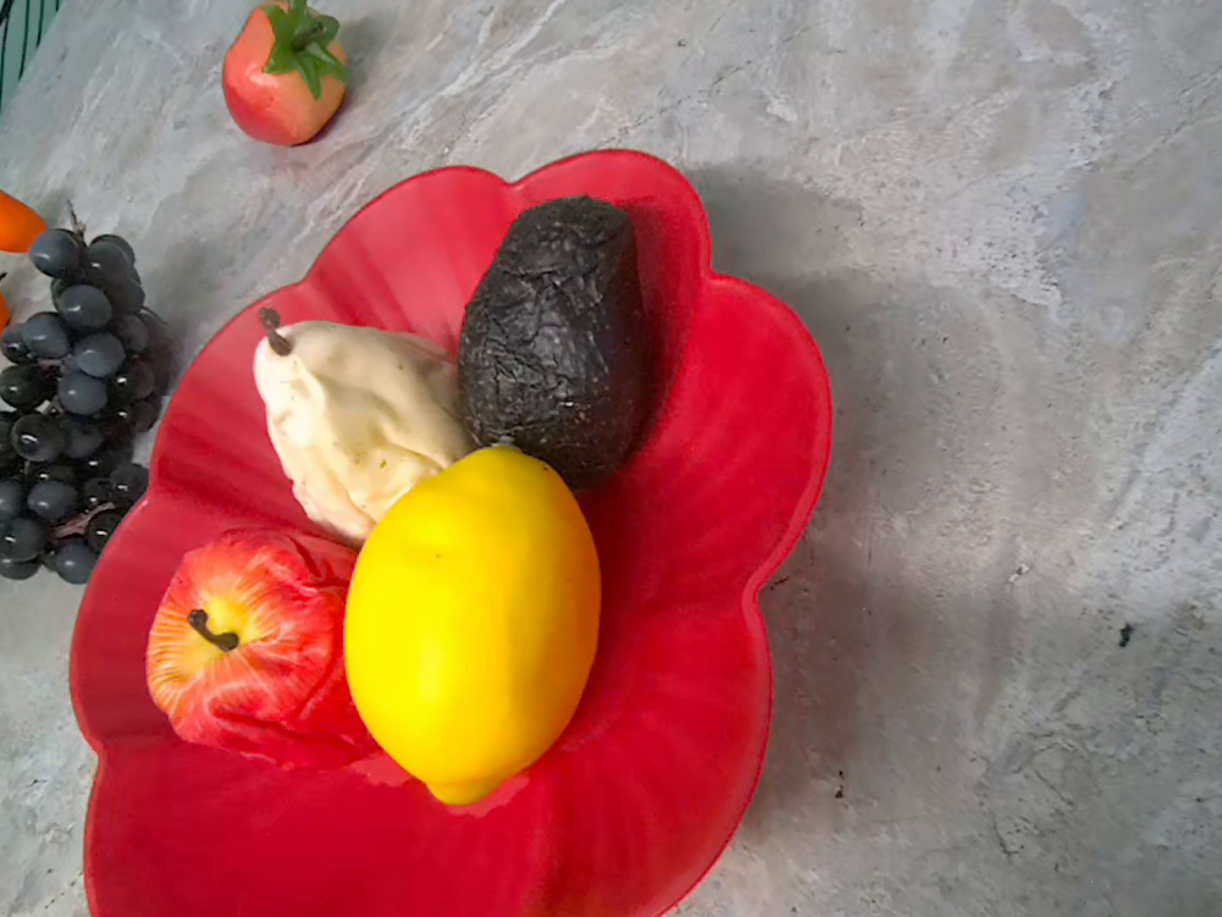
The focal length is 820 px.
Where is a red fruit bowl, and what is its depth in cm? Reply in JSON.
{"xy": [248, 862], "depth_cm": 24.1}
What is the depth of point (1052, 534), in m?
0.212
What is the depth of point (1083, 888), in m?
0.182
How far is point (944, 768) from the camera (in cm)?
20.2
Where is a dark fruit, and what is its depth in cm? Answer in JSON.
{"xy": [36, 435], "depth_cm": 34.9}
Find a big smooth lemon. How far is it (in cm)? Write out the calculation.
Location: (475, 587)
Opposite edges: (368, 728), (582, 515)
Span in the image = √((582 − 368)² + (728 − 515)²) = 302 px
Physical span ≈ 7.5 cm
Distance = focal length × physical span ÷ span in the image = 820 × 7.5 ÷ 302 = 20.4 cm
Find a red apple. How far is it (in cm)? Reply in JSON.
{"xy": [248, 684], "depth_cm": 22.5}
